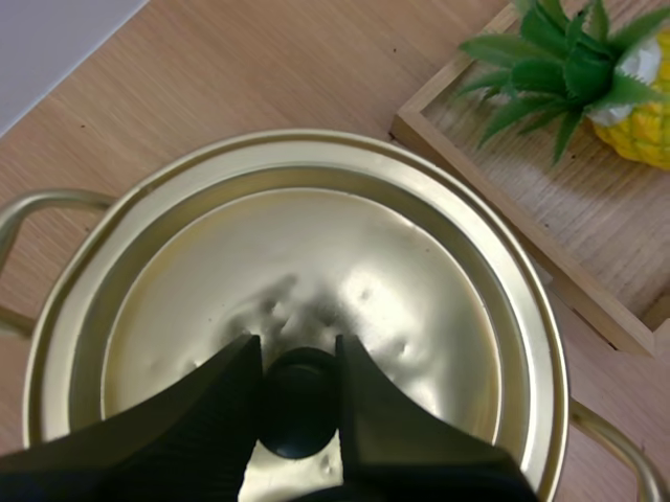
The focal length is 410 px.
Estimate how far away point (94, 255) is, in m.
0.13
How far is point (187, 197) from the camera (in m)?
0.14
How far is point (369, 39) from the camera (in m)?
0.22
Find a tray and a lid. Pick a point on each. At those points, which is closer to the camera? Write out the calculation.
Tray: at (589, 217), depth ≈ 20.0 cm
Lid: at (291, 237), depth ≈ 14.3 cm
Comparison: 14.3 < 20.0
Closer to the camera: lid
